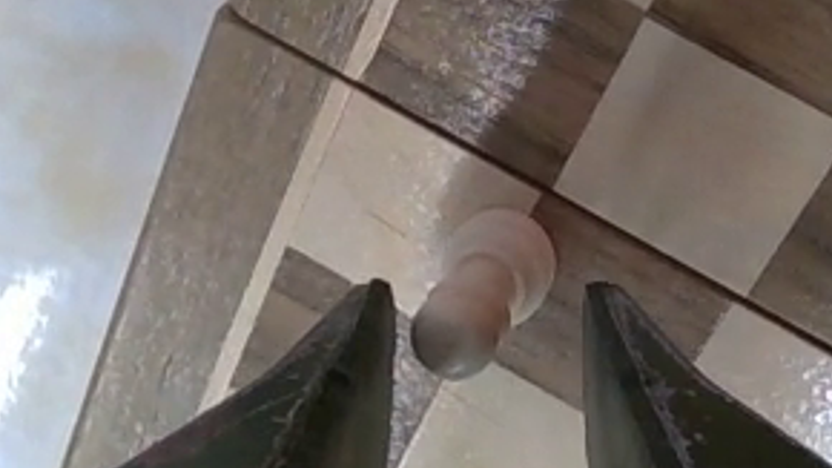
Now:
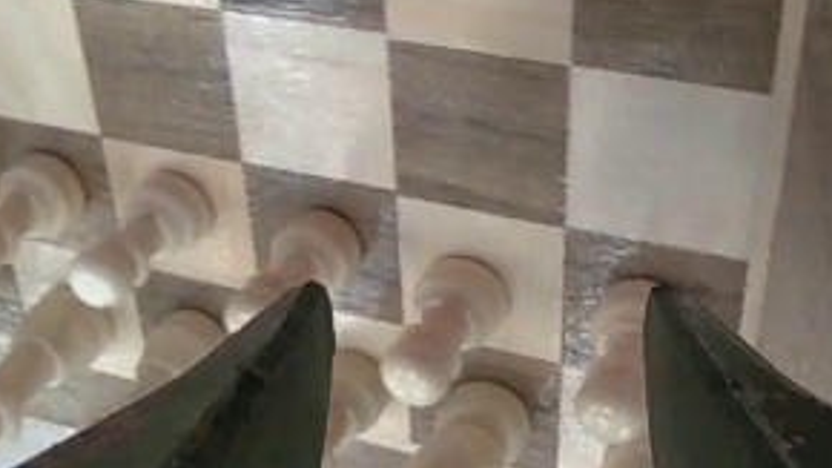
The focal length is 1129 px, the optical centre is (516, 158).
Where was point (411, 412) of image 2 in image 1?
out of view
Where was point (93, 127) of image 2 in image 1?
out of view
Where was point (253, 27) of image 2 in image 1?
out of view
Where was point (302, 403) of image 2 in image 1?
on the gripper
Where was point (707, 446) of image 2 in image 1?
on the gripper
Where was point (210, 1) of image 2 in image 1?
out of view
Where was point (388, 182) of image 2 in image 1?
out of view
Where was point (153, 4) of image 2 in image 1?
out of view
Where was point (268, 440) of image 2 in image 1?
on the gripper
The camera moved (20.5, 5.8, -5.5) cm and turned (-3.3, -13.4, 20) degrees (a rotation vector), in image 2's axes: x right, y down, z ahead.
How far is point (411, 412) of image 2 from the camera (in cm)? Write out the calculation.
Same point in image 1: out of view, so can't triangulate
Estimated depth ~ 22.3 cm
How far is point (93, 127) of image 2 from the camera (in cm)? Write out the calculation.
Same point in image 1: out of view, so can't triangulate
Estimated depth ~ 21.2 cm
